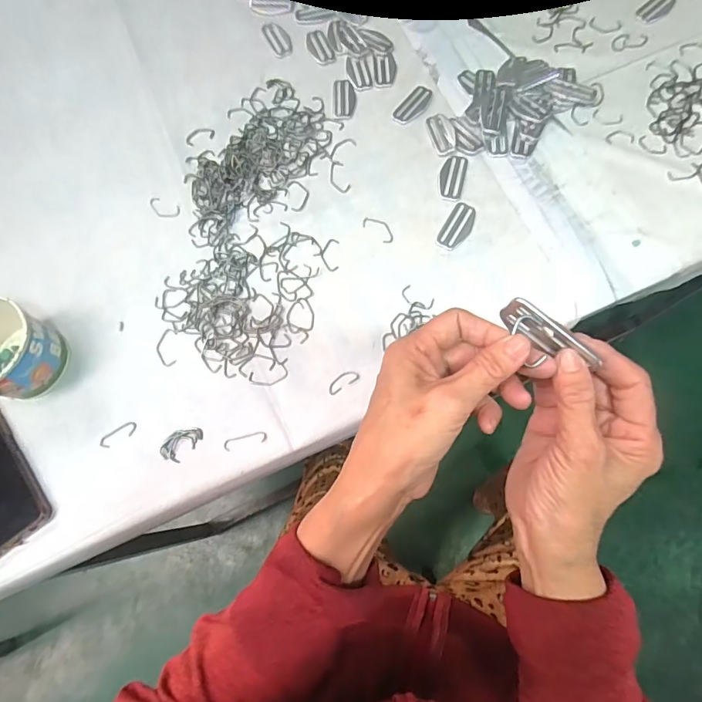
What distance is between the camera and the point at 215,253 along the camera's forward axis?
0.51m

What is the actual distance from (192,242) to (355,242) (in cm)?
18.6

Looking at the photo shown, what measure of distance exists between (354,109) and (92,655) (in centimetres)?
131.5

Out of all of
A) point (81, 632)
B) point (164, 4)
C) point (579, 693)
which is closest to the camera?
point (579, 693)

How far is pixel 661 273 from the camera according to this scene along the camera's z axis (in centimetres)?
46.9

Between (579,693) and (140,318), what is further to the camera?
(140,318)

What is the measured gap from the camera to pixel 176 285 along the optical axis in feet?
1.66

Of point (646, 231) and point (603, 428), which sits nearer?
point (603, 428)

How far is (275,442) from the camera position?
0.45 metres

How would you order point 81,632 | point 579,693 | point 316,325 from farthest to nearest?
point 81,632 → point 316,325 → point 579,693

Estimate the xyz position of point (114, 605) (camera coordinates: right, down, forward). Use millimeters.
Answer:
(-594, 641, 1140)

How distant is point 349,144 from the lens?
21.46 inches

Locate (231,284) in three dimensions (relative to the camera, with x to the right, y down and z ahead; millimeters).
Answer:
(-132, -73, 500)

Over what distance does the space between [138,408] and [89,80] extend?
17.41 inches

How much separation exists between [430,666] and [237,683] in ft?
0.51

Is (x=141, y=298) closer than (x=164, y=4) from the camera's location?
Yes

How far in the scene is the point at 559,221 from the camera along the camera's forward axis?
0.50 metres

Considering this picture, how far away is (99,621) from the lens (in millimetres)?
1117

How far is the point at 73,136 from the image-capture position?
55.6cm

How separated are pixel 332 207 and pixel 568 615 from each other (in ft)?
1.43

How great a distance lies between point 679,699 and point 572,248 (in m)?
1.13

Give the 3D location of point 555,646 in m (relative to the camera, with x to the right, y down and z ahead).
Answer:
(0.112, 0.162, 0.249)

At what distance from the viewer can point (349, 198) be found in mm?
523
